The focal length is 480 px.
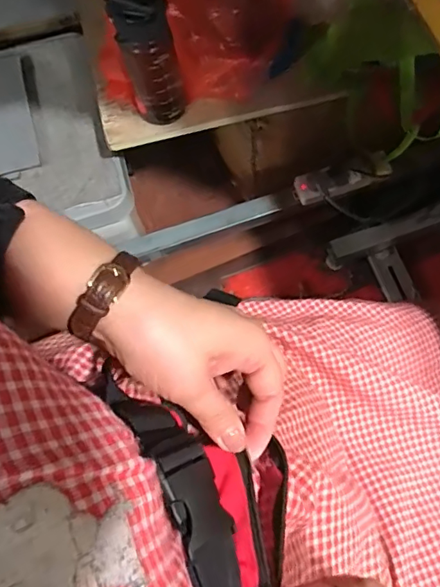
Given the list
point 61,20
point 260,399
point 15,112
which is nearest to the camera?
point 260,399

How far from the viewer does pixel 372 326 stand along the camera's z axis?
49.8 cm

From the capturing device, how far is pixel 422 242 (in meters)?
1.08

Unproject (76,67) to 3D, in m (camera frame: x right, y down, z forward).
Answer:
(-0.269, -0.435, 0.931)

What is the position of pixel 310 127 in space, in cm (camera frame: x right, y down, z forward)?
(17.1, -30.9, 85.9)

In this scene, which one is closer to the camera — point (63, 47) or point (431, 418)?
point (431, 418)

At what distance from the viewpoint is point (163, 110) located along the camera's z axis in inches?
29.24

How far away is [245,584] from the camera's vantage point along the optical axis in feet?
0.87

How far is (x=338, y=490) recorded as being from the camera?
34.0 centimetres

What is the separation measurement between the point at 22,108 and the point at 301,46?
503mm

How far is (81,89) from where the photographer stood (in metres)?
0.91

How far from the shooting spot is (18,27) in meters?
0.96

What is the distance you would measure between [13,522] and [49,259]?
0.14 metres

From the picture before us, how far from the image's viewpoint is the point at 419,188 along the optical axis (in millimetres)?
978

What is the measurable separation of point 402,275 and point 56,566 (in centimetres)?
103.4

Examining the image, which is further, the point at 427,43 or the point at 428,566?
the point at 427,43

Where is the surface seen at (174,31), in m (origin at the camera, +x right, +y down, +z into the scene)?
(-0.061, -0.363, 0.653)

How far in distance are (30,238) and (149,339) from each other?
75 millimetres

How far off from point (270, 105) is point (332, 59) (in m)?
0.14

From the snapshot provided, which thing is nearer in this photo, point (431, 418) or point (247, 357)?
point (247, 357)

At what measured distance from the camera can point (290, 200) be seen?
89.3 cm

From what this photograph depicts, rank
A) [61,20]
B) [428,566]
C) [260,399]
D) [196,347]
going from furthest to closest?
1. [61,20]
2. [428,566]
3. [260,399]
4. [196,347]

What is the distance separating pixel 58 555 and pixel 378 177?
86.1cm
